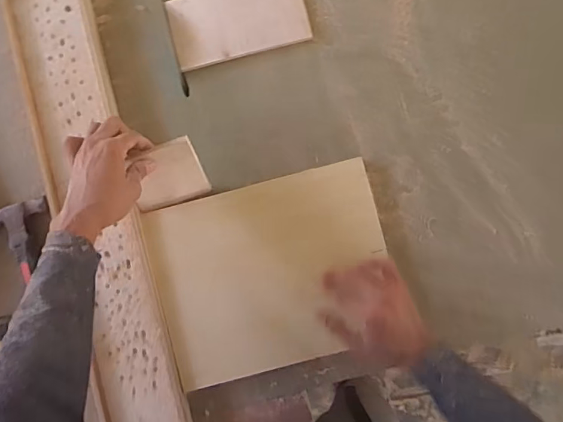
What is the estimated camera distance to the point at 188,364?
61.6 cm

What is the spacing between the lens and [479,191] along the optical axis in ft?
2.12

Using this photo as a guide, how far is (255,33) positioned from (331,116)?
0.15m

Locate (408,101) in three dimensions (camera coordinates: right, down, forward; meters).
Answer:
(0.178, -0.153, 0.649)

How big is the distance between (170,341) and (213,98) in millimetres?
338

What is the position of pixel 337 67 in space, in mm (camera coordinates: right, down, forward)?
(78, -202, 646)

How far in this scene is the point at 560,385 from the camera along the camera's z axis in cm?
137.0

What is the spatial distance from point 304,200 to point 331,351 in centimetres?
20.1

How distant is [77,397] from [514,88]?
66.1 centimetres

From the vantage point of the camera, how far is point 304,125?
0.64 m

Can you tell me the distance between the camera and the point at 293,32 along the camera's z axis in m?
0.64

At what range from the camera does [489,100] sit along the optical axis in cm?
64.6

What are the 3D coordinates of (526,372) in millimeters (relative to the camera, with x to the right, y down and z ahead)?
(721, 475, 1386)

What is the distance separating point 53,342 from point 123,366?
0.691 feet

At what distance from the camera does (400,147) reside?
0.65 m

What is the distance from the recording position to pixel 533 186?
0.65 m

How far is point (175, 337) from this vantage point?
61.6 cm

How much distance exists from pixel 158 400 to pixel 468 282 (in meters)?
0.45
